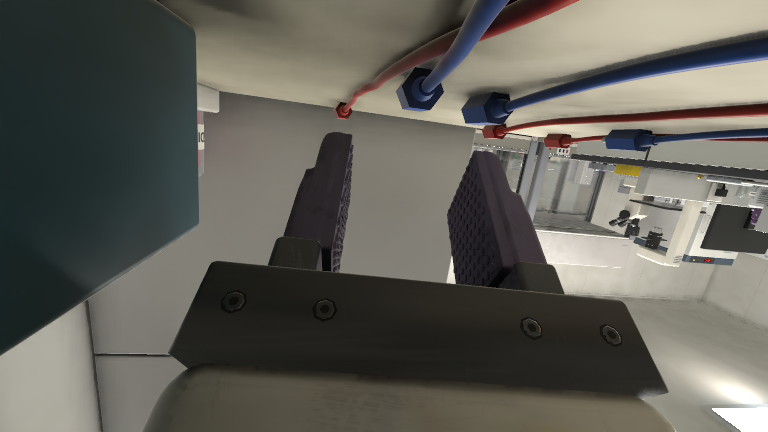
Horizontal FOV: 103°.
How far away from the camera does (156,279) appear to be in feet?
1.241

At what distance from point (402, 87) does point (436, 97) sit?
0.49 inches

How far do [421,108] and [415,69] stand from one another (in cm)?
1.3

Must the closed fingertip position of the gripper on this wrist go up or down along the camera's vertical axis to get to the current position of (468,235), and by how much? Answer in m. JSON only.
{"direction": "down", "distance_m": 0.023}

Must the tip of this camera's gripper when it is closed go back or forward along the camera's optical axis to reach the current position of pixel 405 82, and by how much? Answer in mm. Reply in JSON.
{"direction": "back", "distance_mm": 24}

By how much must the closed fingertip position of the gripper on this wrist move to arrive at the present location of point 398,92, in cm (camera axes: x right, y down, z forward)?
(-0.3, -3.3, -0.9)

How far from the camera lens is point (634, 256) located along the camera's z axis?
4.602m

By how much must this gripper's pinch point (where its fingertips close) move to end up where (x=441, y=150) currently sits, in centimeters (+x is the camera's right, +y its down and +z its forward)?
(6.3, -6.6, 25.5)

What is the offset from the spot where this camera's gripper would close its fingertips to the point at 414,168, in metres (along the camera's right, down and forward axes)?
(0.029, -0.044, 0.257)

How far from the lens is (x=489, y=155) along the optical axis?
0.376 ft

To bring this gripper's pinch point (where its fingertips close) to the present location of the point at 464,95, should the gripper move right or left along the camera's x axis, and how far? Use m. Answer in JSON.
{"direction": "right", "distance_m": 0.031}

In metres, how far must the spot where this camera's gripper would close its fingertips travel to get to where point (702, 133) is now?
0.161

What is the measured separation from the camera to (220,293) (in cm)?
6.2

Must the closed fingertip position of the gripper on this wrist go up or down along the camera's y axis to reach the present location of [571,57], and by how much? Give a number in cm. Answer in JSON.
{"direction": "up", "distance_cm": 2.5}

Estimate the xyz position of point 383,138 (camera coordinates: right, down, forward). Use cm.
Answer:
(-0.1, -9.3, 37.2)

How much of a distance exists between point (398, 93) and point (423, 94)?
0.080 feet

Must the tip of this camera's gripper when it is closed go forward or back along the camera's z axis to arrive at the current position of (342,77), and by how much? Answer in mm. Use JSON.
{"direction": "forward", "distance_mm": 19}

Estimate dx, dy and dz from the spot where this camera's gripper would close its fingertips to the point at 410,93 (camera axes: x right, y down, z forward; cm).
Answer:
(0.0, -2.7, -2.3)

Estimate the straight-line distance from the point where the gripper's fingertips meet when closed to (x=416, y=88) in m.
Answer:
0.039

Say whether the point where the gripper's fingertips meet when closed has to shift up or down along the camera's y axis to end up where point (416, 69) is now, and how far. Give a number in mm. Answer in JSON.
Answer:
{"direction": "up", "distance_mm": 34}
